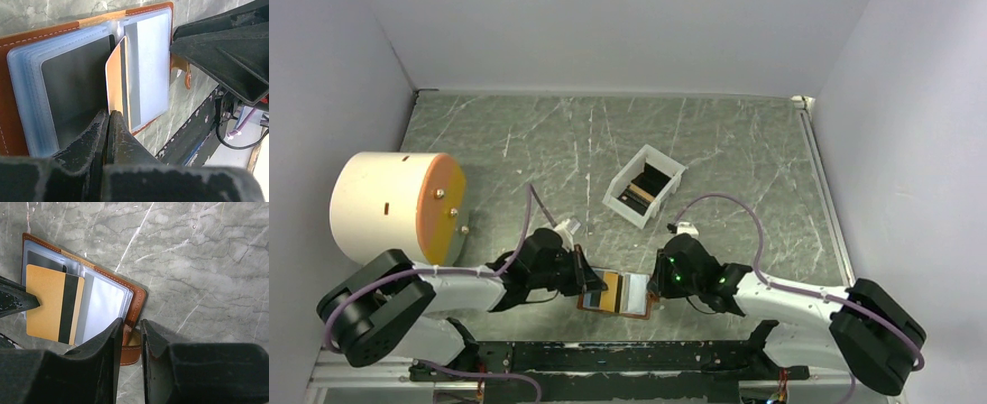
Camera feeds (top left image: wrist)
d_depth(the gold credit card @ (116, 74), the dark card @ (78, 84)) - 2.5 centimetres
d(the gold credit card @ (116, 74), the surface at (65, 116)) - 4.4 centimetres
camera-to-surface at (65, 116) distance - 13.7 centimetres
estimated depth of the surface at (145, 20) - 17.7 centimetres
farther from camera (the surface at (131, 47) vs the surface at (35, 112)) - the surface at (131, 47)
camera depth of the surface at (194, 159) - 35.6 centimetres
